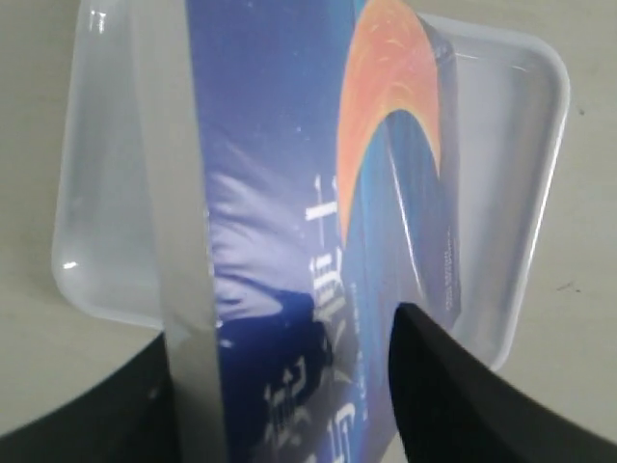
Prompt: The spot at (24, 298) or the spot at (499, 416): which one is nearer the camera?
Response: the spot at (499, 416)

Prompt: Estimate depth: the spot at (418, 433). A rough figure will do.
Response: 10 centimeters

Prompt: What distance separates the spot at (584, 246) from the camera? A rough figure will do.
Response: 27 centimeters

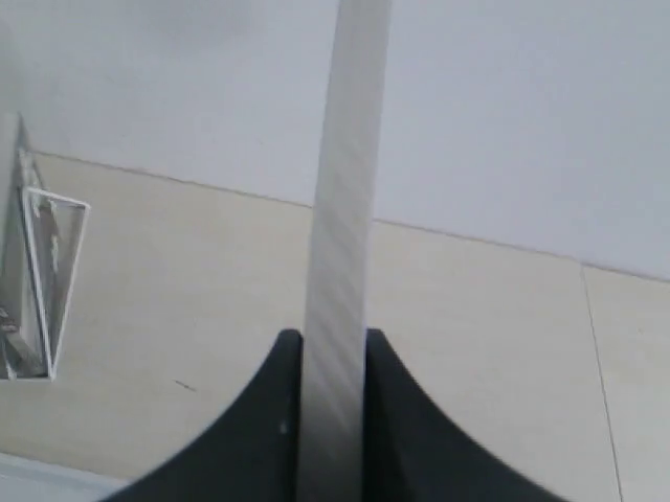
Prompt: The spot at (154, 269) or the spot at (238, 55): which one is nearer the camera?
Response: the spot at (238, 55)

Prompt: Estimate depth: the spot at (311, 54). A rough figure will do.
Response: 43 centimeters

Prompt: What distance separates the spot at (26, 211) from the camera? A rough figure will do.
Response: 38 centimeters

